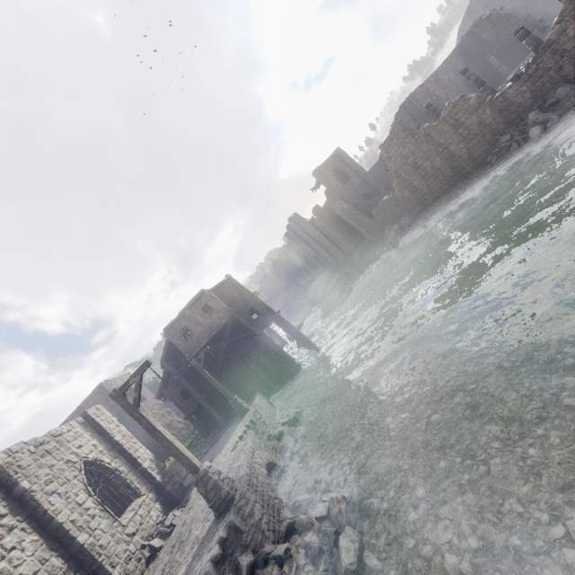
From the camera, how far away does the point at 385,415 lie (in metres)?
9.00

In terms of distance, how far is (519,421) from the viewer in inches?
213

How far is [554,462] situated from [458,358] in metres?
4.11

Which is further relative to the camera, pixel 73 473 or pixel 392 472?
pixel 73 473

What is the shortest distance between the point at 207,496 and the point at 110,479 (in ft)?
26.7

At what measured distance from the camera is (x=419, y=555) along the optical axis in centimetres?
488

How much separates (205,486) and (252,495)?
1445 mm

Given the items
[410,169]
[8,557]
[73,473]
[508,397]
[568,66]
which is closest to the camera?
[508,397]

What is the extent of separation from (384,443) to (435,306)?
686 centimetres

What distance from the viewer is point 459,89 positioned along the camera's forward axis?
32.4m

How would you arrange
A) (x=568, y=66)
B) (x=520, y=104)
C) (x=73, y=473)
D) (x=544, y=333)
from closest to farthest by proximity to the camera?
1. (x=544, y=333)
2. (x=73, y=473)
3. (x=568, y=66)
4. (x=520, y=104)

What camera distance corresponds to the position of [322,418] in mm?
12547

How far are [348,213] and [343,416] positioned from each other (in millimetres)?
31348

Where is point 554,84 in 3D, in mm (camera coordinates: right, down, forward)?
(14272, -10818, 15352)

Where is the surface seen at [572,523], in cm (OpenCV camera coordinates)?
(366, 302, 369)

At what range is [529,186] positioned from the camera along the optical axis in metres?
13.6

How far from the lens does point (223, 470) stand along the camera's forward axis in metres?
12.1

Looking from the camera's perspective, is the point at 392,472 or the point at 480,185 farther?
the point at 480,185

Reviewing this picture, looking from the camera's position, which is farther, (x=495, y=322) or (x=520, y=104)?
(x=520, y=104)

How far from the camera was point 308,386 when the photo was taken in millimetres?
18125

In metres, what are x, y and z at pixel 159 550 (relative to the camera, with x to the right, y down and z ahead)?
(-4.83, 9.90, 10.84)

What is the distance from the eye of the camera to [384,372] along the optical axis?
1150 centimetres

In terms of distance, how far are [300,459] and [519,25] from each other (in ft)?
143
